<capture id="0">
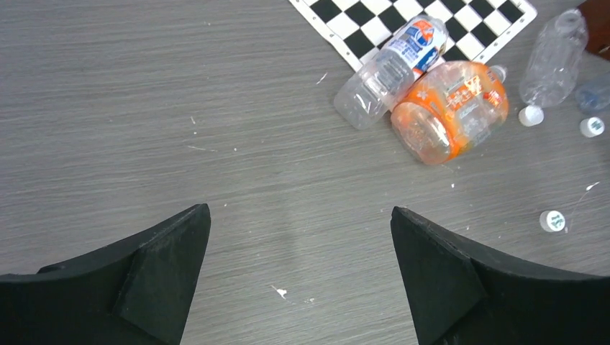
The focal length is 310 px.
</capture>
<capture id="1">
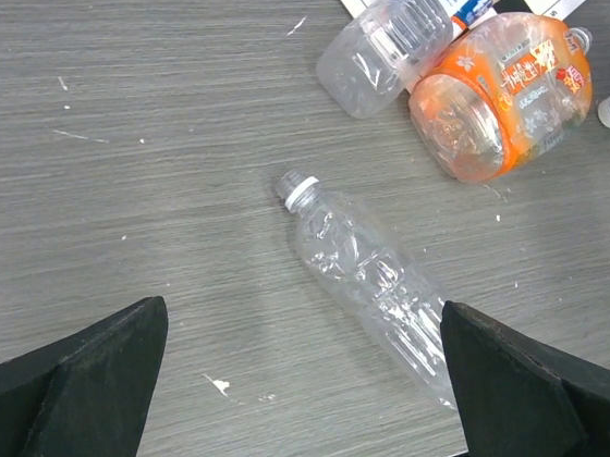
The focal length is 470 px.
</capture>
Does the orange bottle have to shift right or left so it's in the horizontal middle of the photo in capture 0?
left
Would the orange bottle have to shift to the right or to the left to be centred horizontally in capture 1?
left
